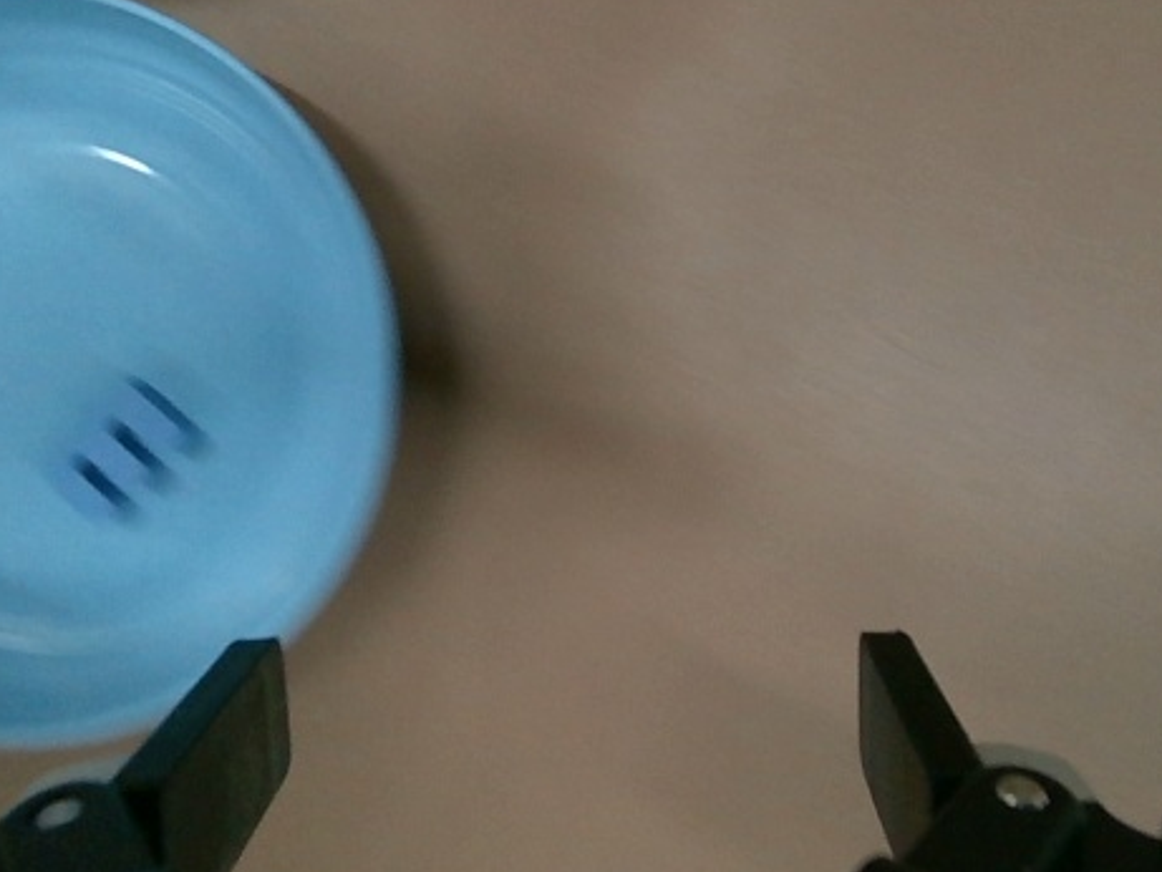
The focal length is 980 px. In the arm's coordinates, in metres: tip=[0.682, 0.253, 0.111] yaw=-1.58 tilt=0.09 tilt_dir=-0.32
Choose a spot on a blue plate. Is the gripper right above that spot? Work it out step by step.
Blue plate: at (114, 333)
Spot straight below the gripper: (585, 488)
Gap right in the image ≈ -0.130 m
Gap up in the image ≈ 0.048 m
Image right, in the arm's axes = (cos(yaw), sin(yaw)) = (cos(-1.58), sin(-1.58)) = (-0.009, -1.000)
Image up, in the arm's axes = (-sin(yaw), cos(yaw)) = (1.000, -0.009)
Move = gap right × image right + gap up × image up = -0.130 × (-0.009, -1.000) + 0.048 × (1.000, -0.009) = (0.049, 0.130) m
Goal = tip + move = (0.682, 0.253) + (0.049, 0.130) = (0.731, 0.383) m
Length of the move = √(0.049² + 0.130²) = 0.139 m
Lined up (within 0.02 m)? 0.139 ≥ 0.02, so no
